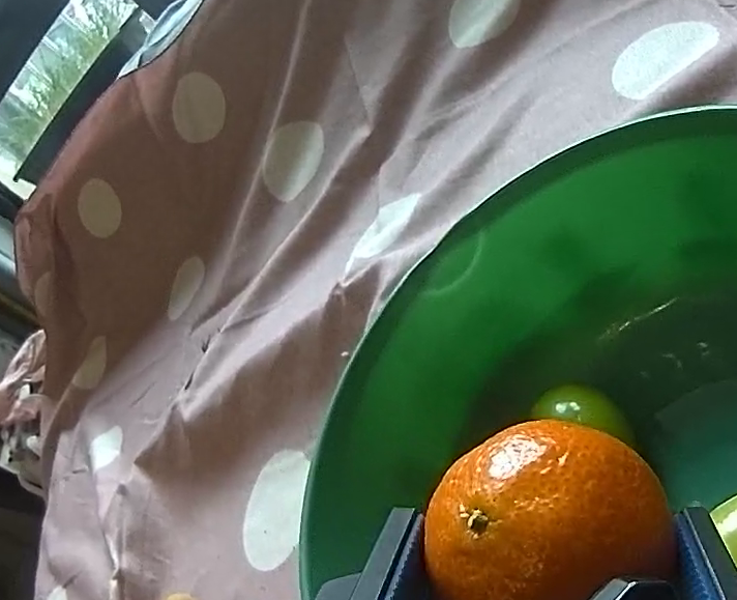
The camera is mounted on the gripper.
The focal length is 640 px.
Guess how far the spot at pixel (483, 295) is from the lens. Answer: ~23 centimetres.
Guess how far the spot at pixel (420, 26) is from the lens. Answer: ~48 centimetres.
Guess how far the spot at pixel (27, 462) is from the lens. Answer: ~85 centimetres.
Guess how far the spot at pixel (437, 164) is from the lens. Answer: ~42 centimetres.
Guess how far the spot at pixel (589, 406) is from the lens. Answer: ~20 centimetres.
